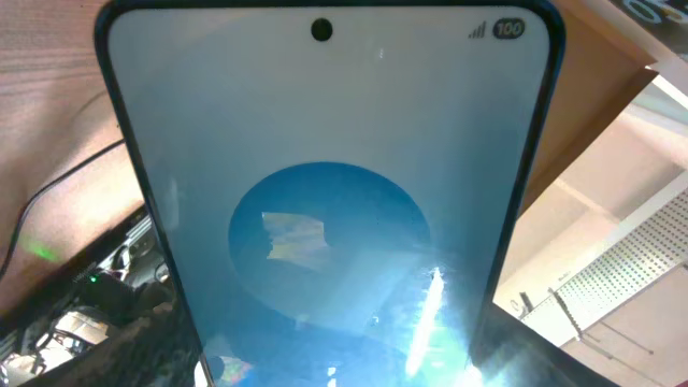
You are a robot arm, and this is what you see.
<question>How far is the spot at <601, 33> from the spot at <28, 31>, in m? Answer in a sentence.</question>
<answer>The direct distance between the spot at <601, 33> and the spot at <28, 31> works out to 0.933 metres.</answer>
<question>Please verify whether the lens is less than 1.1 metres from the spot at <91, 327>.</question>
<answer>Yes.</answer>
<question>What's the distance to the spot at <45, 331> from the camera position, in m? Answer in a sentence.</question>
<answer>Relative to the camera, the spot at <45, 331> sits at a depth of 0.467 metres.</answer>
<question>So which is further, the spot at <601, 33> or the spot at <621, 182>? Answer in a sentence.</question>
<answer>When the spot at <601, 33> and the spot at <621, 182> are compared by camera distance, the farther is the spot at <621, 182>.</answer>
